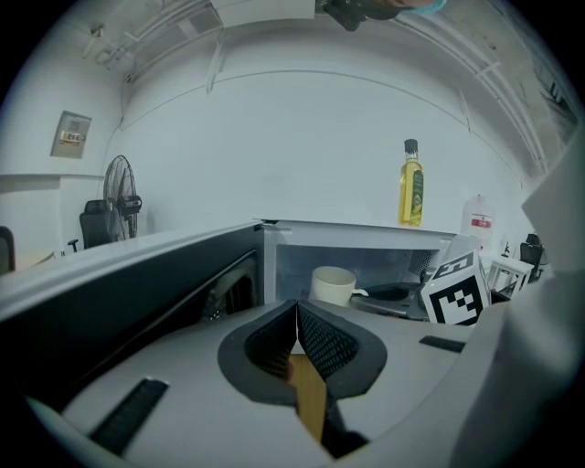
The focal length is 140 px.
<question>how far pixel (324, 203) from pixel (316, 131)
Answer in centimeters. No need to be exact. Answer in JSON.</question>
<answer>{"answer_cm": 24}</answer>
<question>Depth to pixel (345, 356), please. Answer in centimeters. No need to be exact. Answer in JSON.</question>
<answer>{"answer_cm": 6}</answer>
<question>Could you figure out which of pixel (373, 198) and the cup at (335, 286) is farther away? Answer in JSON.</question>
<answer>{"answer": "pixel (373, 198)"}</answer>
<question>Let me check the distance from the cup at (335, 286) to pixel (373, 198). Answer in centimeters. No need to be exact. Answer in JSON.</question>
<answer>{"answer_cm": 28}</answer>
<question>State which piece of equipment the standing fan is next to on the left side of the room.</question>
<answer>A black office chair</answer>
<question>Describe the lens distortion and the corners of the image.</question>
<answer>Fisheye distortion with dark corners</answer>
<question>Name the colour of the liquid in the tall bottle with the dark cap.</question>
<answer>The liquid is yellow.</answer>
